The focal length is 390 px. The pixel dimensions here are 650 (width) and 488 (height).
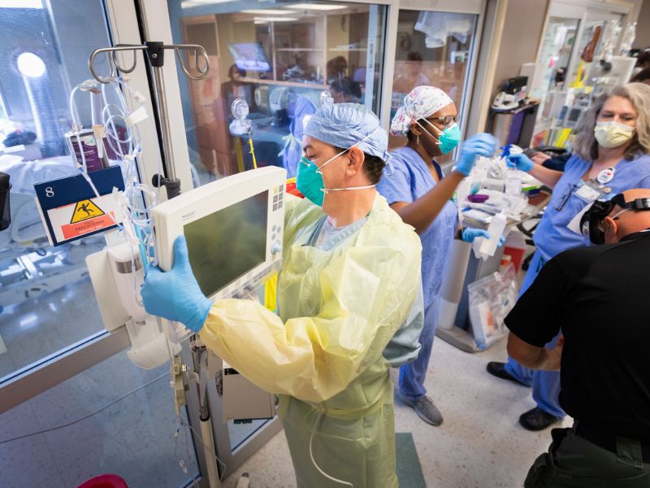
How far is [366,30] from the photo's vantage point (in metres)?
2.10

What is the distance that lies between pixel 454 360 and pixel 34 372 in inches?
88.5

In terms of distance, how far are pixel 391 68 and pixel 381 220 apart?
4.77 ft

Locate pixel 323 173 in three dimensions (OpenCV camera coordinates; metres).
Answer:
(0.00, -0.20, 1.14)

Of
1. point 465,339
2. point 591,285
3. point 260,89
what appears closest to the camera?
point 591,285

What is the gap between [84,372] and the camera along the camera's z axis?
1.53 m

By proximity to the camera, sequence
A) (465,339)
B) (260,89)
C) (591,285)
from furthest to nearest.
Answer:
(465,339), (260,89), (591,285)

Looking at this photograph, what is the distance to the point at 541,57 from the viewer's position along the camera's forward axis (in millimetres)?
3723

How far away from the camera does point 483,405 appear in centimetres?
225

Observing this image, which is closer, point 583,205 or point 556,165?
point 583,205

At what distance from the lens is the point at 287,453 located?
6.47 feet

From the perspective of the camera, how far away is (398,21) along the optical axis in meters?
2.19

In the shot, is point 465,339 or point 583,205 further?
point 465,339

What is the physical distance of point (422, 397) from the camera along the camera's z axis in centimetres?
219

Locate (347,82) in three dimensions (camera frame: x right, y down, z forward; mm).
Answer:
(121, -873, 2131)

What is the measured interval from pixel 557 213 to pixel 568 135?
3035 millimetres

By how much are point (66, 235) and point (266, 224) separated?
0.56 metres

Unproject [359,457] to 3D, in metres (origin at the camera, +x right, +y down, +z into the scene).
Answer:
(0.10, 0.63, 1.16)

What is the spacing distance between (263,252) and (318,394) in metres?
0.38

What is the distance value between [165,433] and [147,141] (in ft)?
4.22

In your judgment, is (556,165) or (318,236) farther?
(556,165)

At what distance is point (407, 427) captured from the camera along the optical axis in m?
2.11

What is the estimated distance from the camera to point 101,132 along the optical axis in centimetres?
93
